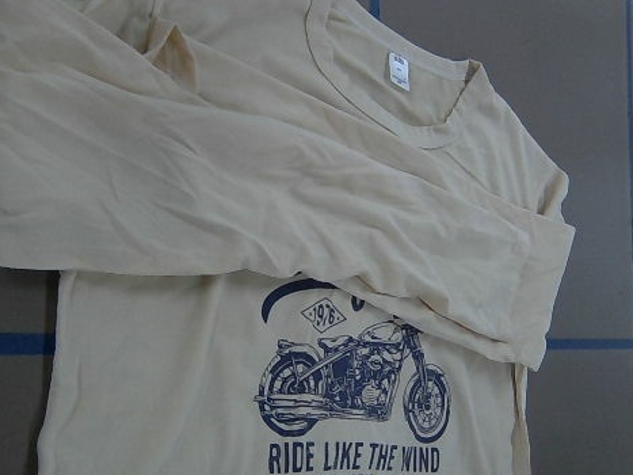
point column 129, row 194 to point column 483, row 289 dist (inches) ... 11
point column 602, row 399 vs point column 190, row 144 closest ... point column 190, row 144
measured depth of point column 84, row 242 (inches) ... 12
point column 403, row 228 minus point column 129, row 194 depth (inches) ... 5
depth to point column 483, row 289 (inches) ... 19
point column 602, row 399 → point column 190, row 144 length (inches) ... 19
estimated 3D distance, point column 403, row 228 to point column 233, row 364 (inches) ... 6
point column 233, row 364 z distance from camera (inches) ... 14
